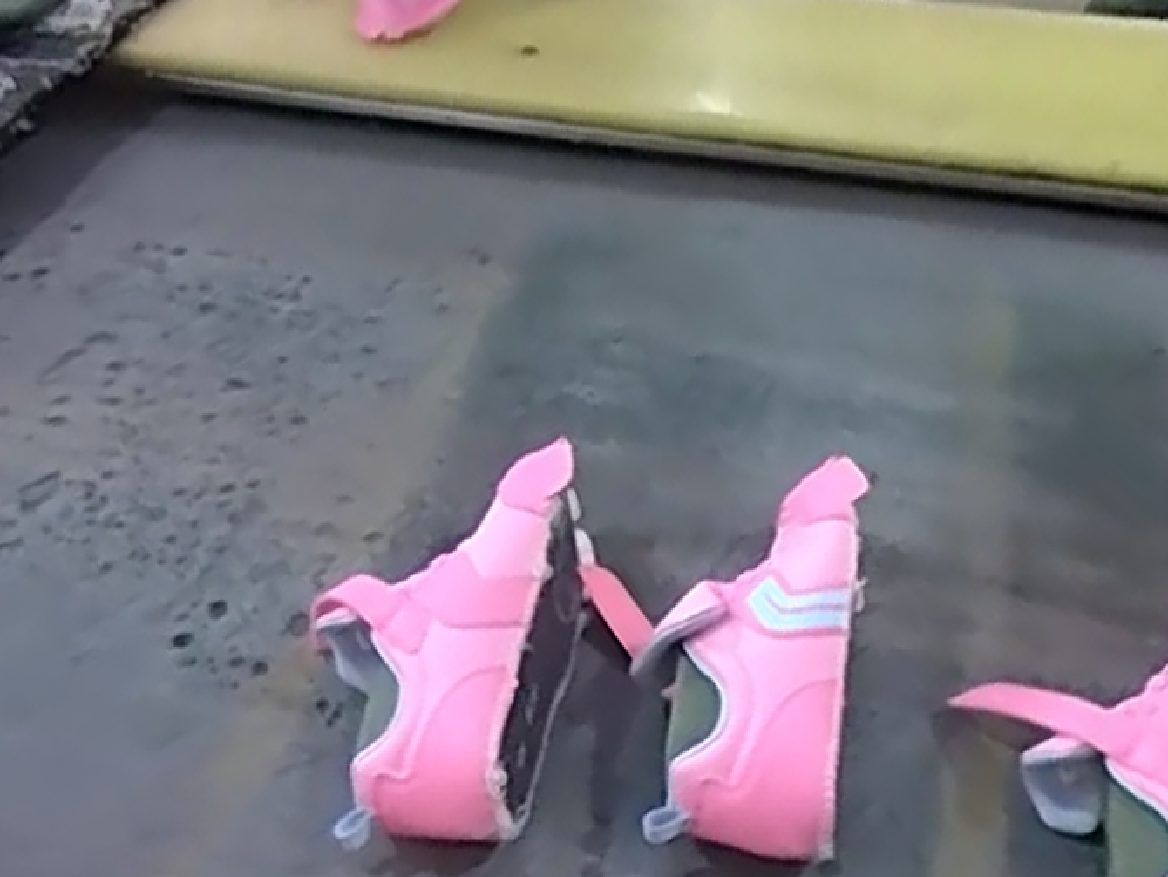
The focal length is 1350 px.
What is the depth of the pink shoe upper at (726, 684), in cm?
66.8
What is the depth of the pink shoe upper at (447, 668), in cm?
67.9
